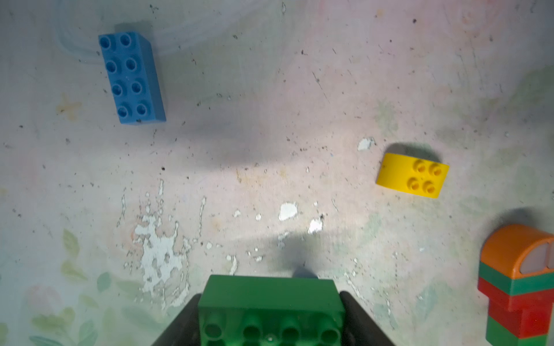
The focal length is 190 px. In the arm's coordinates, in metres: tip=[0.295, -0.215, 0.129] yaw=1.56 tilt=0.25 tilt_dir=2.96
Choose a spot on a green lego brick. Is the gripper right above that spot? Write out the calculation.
Green lego brick: at (270, 300)
Spot straight below the gripper: (271, 295)
Offset right in the picture ≈ -0.001 m
Offset up in the picture ≈ 0.012 m (measured in the arm's xy plane; from this camera angle, the point appears below the landing spot)
Picture right, in the arm's axes = (cos(yaw), sin(yaw)) = (cos(1.56), sin(1.56)) = (0.011, 1.000)
Picture up, in the arm's axes = (-sin(yaw), cos(yaw)) = (-1.000, 0.011)
Move = offset right · picture right + offset up · picture up = -0.001 · (0.011, 1.000) + 0.012 · (-1.000, 0.011) = (-0.012, -0.001) m
Goal = tip + move = (0.295, -0.215) + (-0.012, -0.001) = (0.283, -0.216) m
Distance to move = √((-0.012)² + (-0.001)²) = 0.012 m
Lined up (within 0.02 m)? 0.012 < 0.02, so yes
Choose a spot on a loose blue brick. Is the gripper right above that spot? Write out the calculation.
Loose blue brick: at (131, 77)
Spot straight below the gripper: (271, 295)
Offset right in the picture ≈ -0.113 m
Offset up in the picture ≈ 0.118 m
Picture right, in the arm's axes = (cos(yaw), sin(yaw)) = (cos(1.56), sin(1.56)) = (0.011, 1.000)
Picture up, in the arm's axes = (-sin(yaw), cos(yaw)) = (-1.000, 0.011)
Move = offset right · picture right + offset up · picture up = -0.113 · (0.011, 1.000) + 0.118 · (-1.000, 0.011) = (-0.119, -0.112) m
Goal = tip + move = (0.295, -0.215) + (-0.119, -0.112) = (0.176, -0.327) m
Distance to move = √((-0.119)² + (-0.112)²) = 0.163 m
Lined up (within 0.02 m)? 0.163 ≥ 0.02, so no
